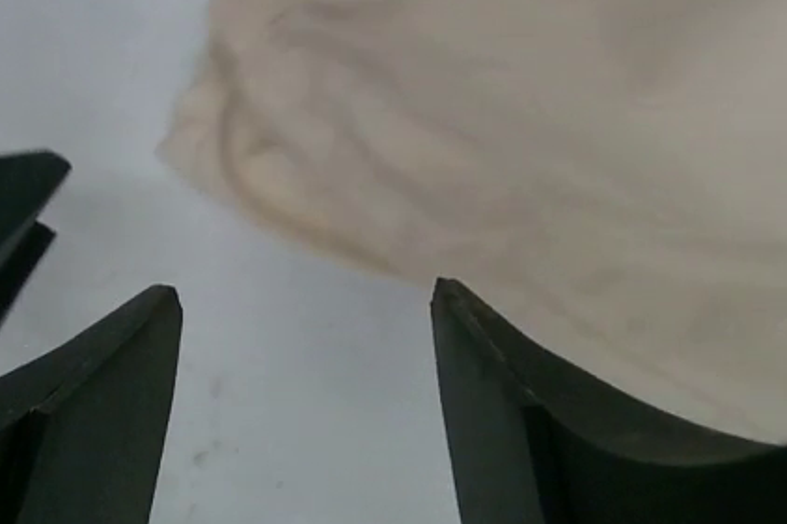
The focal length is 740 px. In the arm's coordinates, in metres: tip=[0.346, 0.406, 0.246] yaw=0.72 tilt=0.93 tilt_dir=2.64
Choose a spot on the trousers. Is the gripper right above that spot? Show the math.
Trousers: pixel (627, 32)
Spot straight below the gripper: (508, 234)
Gap right in the picture ~ 0.049 m
Gap up in the picture ~ 0.086 m
Picture right, in the arm's axes = (cos(yaw), sin(yaw)) = (cos(0.72), sin(0.72)) = (0.752, 0.659)
Picture up, in the arm's axes = (-sin(yaw), cos(yaw)) = (-0.659, 0.752)
Move = gap right * picture right + gap up * picture up = 0.049 * (0.752, 0.659) + 0.086 * (-0.659, 0.752) = (-0.020, 0.097) m
Target = tip + move = (0.346, 0.406) + (-0.020, 0.097) = (0.326, 0.503) m
Distance to move = sqrt((-0.020)**2 + 0.097**2) = 0.099 m
Lined up (within 0.02 m)? 0.099 >= 0.02, so no
